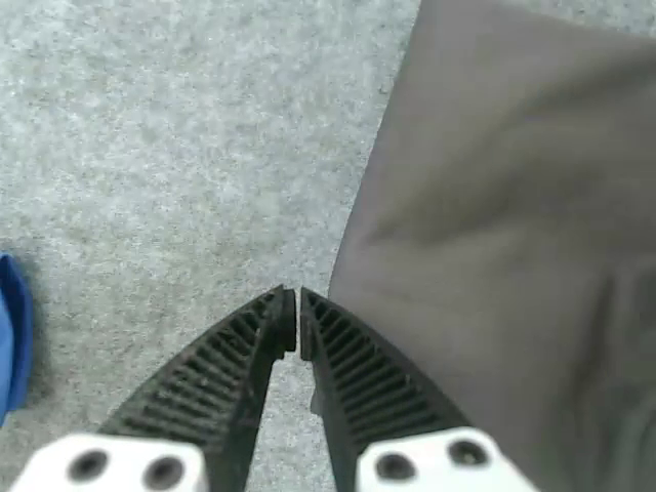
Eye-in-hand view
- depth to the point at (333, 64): 0.183 m
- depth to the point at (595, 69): 0.168 m
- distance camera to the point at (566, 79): 0.168 m
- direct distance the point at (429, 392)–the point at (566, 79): 0.134 m
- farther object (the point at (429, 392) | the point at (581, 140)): the point at (581, 140)
